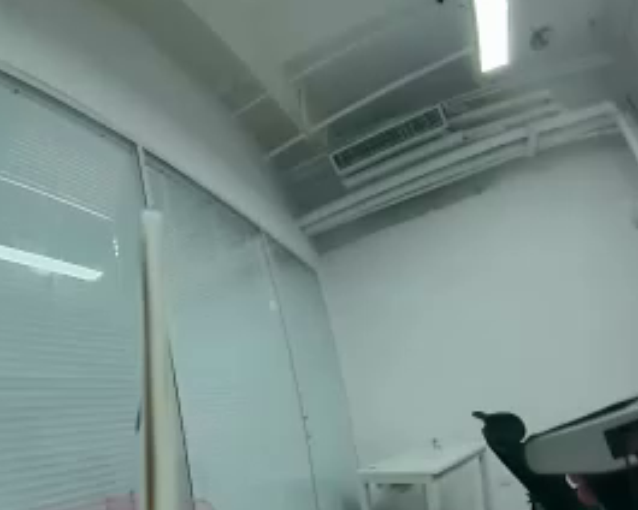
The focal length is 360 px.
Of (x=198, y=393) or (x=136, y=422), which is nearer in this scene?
(x=136, y=422)

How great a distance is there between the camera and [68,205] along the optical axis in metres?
0.935

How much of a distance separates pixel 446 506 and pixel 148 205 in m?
3.021

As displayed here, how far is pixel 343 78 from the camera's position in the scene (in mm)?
3355

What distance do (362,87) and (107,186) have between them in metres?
2.872

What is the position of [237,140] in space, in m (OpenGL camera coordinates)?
(-0.573, 0.892, -2.878)

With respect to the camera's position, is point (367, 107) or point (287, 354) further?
point (367, 107)

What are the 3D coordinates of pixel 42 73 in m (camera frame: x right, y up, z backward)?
(-0.901, 0.755, -1.092)

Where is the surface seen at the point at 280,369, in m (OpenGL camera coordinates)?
(-0.180, -0.597, -1.912)

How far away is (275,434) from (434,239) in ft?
8.162

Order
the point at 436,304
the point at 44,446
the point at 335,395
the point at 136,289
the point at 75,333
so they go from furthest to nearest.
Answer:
the point at 436,304 → the point at 335,395 → the point at 136,289 → the point at 75,333 → the point at 44,446

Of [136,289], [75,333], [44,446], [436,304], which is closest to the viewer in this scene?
[44,446]

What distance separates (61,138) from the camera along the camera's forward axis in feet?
3.416

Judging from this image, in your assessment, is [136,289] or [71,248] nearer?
[71,248]

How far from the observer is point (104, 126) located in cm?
129.7

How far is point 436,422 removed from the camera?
2904 mm

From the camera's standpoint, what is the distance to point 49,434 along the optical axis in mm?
559

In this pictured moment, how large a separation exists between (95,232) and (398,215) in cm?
306.4

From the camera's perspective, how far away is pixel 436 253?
349.6 centimetres

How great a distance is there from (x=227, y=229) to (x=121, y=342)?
112.7 cm

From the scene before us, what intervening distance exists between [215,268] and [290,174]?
242.7 cm

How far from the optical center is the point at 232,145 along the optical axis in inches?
106.61

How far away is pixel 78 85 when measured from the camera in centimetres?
127.2
